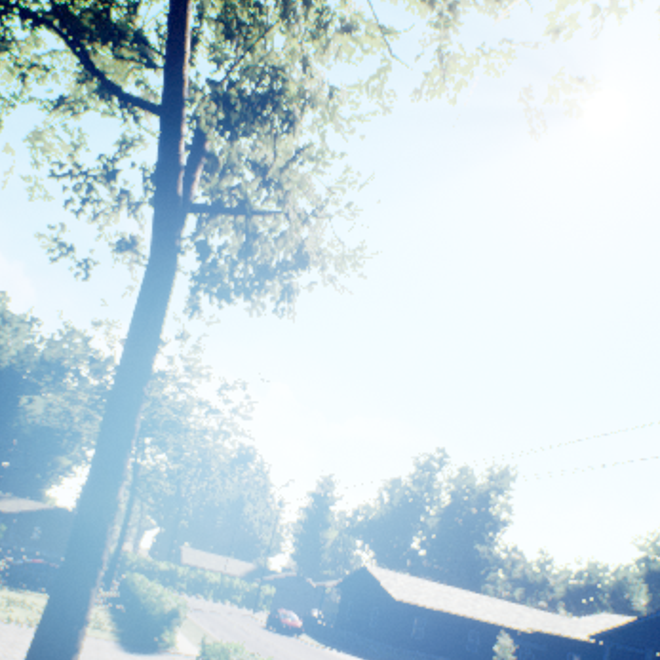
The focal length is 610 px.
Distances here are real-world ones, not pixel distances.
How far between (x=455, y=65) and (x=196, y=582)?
70.2 metres

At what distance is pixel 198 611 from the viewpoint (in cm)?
4621

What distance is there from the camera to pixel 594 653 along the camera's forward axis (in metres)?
34.9

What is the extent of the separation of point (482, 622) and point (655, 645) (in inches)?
876

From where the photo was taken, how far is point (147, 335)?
1019 centimetres

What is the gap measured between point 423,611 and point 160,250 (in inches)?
1681

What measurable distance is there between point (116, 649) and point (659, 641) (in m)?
23.4

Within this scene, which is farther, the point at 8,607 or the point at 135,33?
the point at 8,607

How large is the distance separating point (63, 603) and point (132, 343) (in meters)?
4.18

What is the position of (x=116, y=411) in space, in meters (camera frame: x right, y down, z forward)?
(-3.45, 1.38, 9.66)

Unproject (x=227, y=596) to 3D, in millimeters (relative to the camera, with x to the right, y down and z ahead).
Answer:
(-12533, 32622, 69960)

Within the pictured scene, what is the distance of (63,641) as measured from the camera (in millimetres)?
8257

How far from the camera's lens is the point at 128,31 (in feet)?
57.0

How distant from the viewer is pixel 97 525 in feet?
29.5

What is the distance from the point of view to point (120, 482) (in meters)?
9.36

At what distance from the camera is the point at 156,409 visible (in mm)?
50765

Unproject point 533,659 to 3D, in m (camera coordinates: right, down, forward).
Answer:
(15.16, 24.72, 42.86)

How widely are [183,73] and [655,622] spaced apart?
29.6m

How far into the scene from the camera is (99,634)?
22.3 metres
